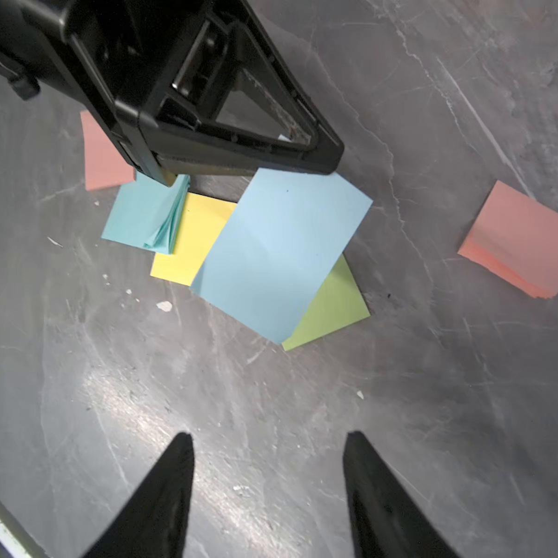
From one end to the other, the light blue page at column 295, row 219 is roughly 7.0 cm.
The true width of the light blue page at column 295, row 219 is 4.9 cm.
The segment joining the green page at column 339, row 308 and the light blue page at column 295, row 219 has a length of 14.1 cm.
